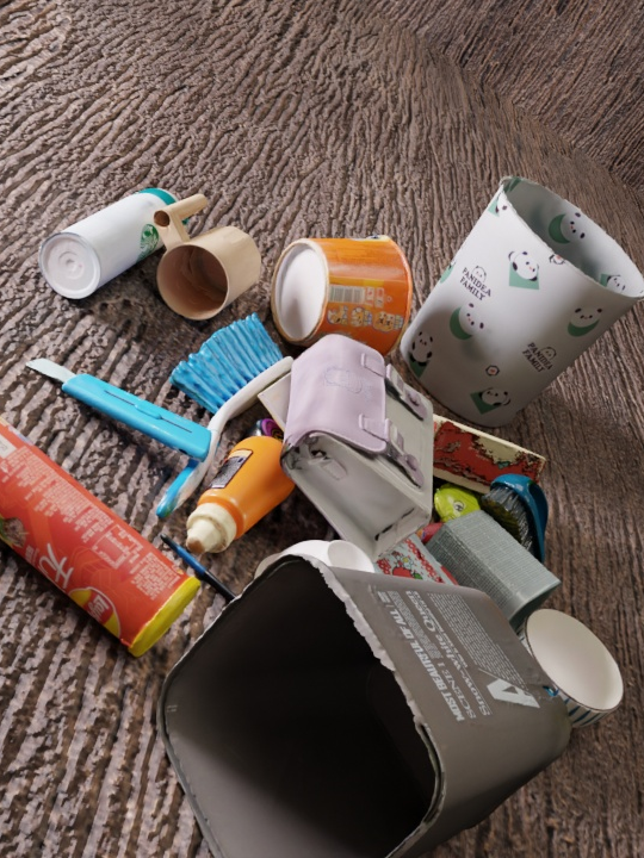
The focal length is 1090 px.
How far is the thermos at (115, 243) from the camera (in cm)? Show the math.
Opposite edges: (40, 273), (176, 201)
Actual size across the line of sight: about 16.2 cm
Size in the image = sqrt((176 - 40)^2 + (273 - 201)^2) = 154 px
Depth = focal length * actual size / size in the image = 1090 * 16.2 / 154 = 114.7 cm
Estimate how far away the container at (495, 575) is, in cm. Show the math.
Opposite edges: (444, 523), (539, 608)
Actual size across the line of sight: about 12.4 cm
Size in the image = sqrt((539 - 444)^2 + (608 - 523)^2) = 127 px
Depth = focal length * actual size / size in the image = 1090 * 12.4 / 127 = 106.4 cm
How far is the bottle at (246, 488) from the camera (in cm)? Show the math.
Opposite edges: (186, 535), (281, 453)
Actual size across the line of sight: about 11.0 cm
Size in the image = sqrt((281 - 186)^2 + (535 - 453)^2) = 125 px
Depth = focal length * actual size / size in the image = 1090 * 11.0 / 125 = 95.9 cm
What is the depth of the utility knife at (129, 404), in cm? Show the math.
Opposite edges: (28, 362), (208, 447)
Actual size across the line of sight: about 17.6 cm
Size in the image = sqrt((208 - 28)^2 + (447 - 362)^2) = 199 px
Depth = focal length * actual size / size in the image = 1090 * 17.6 / 199 = 96.4 cm
